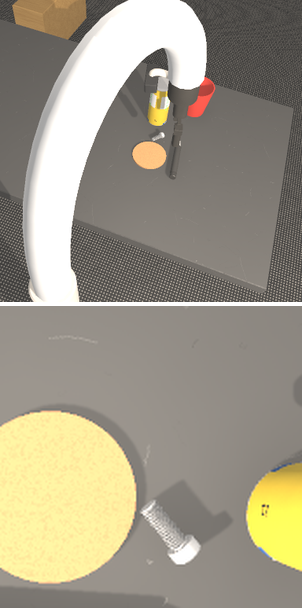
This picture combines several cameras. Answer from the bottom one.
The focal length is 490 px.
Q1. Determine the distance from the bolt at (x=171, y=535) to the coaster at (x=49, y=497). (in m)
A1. About 0.064m, straight-line.

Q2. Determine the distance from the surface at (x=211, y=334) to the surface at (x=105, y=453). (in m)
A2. About 0.081m, straight-line.

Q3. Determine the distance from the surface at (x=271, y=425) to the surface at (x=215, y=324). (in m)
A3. About 0.059m, straight-line.

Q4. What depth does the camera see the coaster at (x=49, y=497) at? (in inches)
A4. I'd say 9.4in.

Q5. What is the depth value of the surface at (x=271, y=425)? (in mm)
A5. 271mm.

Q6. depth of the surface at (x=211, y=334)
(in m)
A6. Maybe 0.263m.

